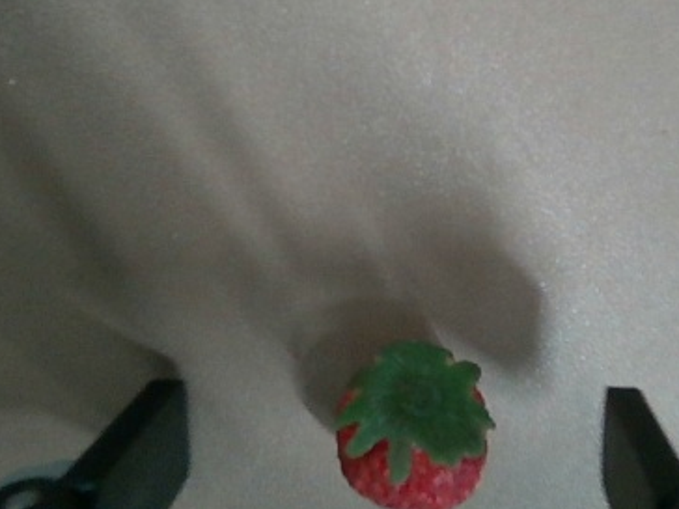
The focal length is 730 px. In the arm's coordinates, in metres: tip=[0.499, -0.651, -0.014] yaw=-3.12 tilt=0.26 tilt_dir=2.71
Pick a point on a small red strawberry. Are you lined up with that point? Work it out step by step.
Small red strawberry: pixel (413, 422)
Going straight down, the gripper lands at: (397, 428)
Error right in the image ≈ -0.002 m
Error up in the image ≈ 0.019 m
Image right, in the arm's axes = (cos(yaw), sin(yaw)) = (cos(-3.12), sin(-3.12)) = (-1.000, -0.022)
Image up, in the arm's axes = (-sin(yaw), cos(yaw)) = (0.022, -1.000)
Move = error right × image right + error up × image up = -0.002 × (-1.000, -0.022) + 0.019 × (0.022, -1.000) = (0.002, -0.019) m
New position = tip + move = (0.499, -0.651) + (0.002, -0.019) = (0.501, -0.670) m
Length of the move = √(0.002² + (-0.019)²) = 0.019 m
Lined up (within 0.02 m)? 0.019 < 0.02, so yes
